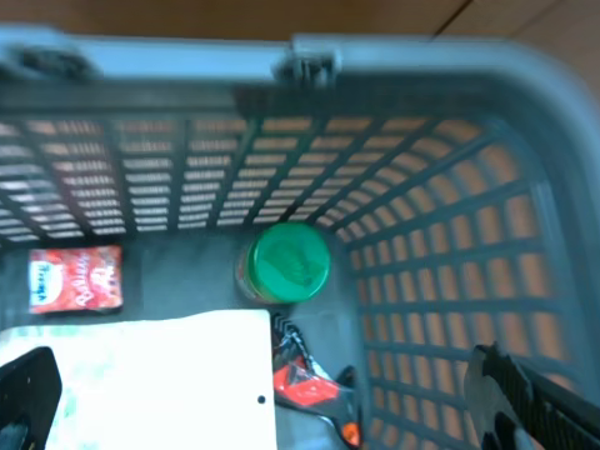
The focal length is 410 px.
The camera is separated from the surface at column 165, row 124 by 7.7 inches.
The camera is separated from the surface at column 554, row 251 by 9.1 inches.
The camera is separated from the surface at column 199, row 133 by 8.2 inches.
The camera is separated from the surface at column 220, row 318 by 14.4 inches.
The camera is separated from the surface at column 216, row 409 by 13.6 inches.
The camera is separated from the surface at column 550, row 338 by 9.4 inches.
